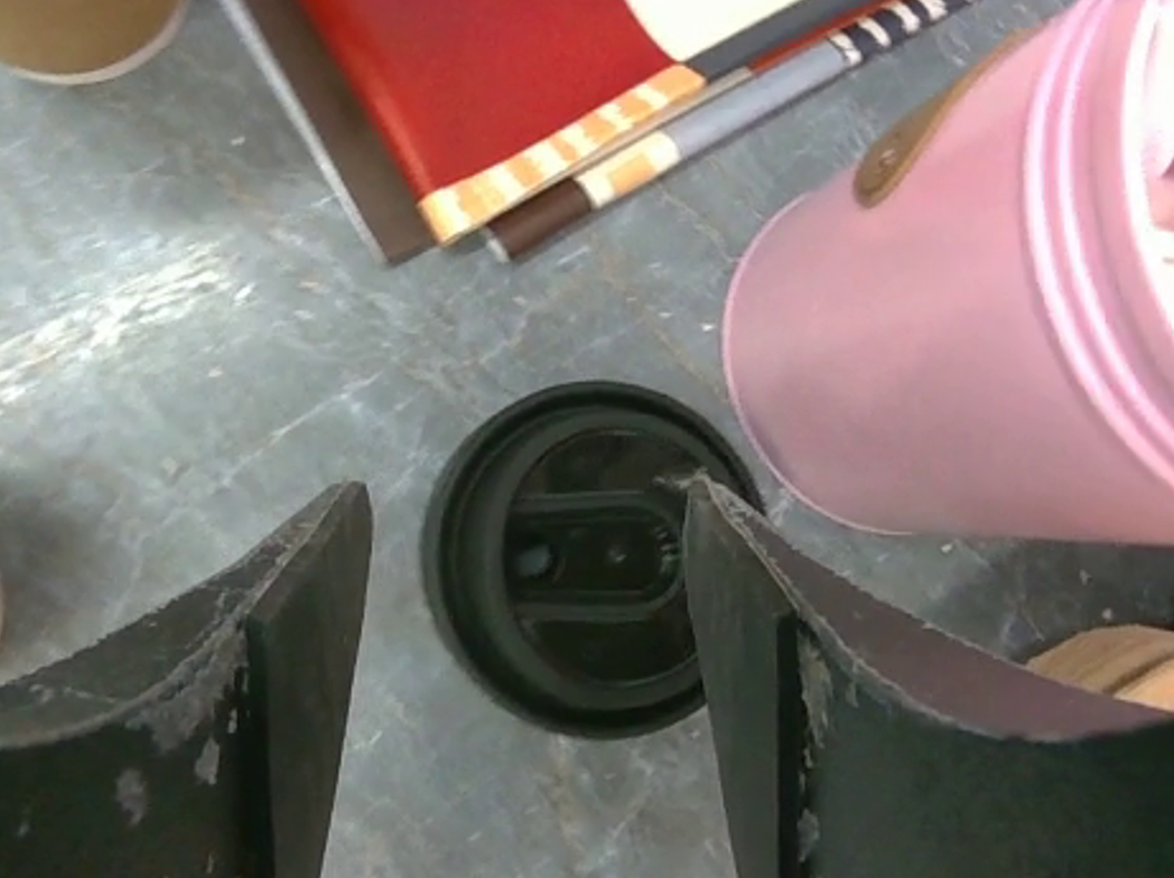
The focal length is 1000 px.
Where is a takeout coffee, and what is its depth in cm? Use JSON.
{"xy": [597, 561], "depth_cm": 23.9}
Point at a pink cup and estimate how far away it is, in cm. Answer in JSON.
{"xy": [1055, 273], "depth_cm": 14.8}
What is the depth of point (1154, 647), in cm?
23.1
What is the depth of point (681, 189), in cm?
28.7
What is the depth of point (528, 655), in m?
0.228
